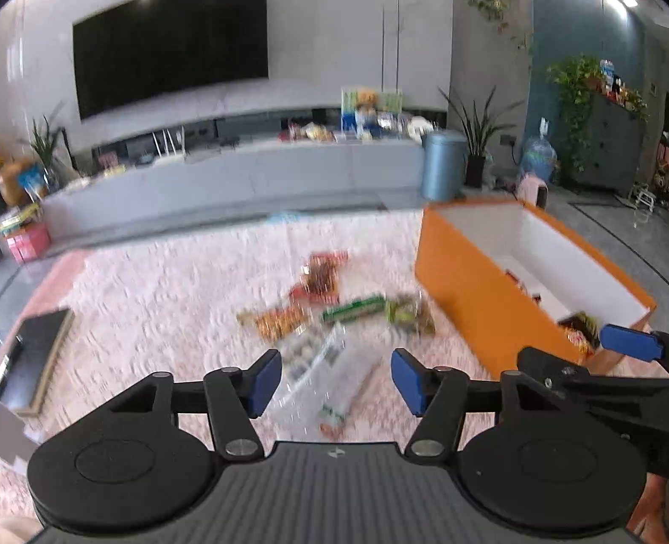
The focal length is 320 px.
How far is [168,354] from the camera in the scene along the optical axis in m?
0.35

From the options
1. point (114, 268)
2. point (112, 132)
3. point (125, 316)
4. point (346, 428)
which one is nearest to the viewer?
point (346, 428)

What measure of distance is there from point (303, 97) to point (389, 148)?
0.61 m

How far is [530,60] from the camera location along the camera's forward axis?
1716 mm

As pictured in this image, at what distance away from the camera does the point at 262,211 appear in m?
1.66

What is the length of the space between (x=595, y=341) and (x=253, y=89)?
193.0 centimetres

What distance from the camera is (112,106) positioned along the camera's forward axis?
1.33 metres

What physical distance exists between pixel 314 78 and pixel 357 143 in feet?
1.64

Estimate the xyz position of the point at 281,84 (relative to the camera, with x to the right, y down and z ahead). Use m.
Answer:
(-0.311, -1.113, 1.622)

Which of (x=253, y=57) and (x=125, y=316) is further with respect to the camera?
(x=253, y=57)

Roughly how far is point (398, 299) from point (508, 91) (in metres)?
2.41

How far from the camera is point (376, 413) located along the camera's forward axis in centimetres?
29.3

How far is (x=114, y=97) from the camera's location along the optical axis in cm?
130.3

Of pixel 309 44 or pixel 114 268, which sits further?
pixel 309 44

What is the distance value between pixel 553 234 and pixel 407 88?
1.78 metres

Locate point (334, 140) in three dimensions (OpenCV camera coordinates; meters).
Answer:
(-0.003, -0.754, 1.711)

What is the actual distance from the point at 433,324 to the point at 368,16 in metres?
1.94

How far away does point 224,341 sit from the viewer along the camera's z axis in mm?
372

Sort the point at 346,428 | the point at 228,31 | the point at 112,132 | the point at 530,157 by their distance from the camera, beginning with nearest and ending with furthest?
the point at 346,428 < the point at 228,31 < the point at 112,132 < the point at 530,157

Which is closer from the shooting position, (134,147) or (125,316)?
(125,316)

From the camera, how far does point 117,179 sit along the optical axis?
1.46 metres

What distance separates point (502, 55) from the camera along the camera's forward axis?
5.559ft

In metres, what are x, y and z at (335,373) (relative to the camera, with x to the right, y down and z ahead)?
(0.001, 0.102, 0.309)
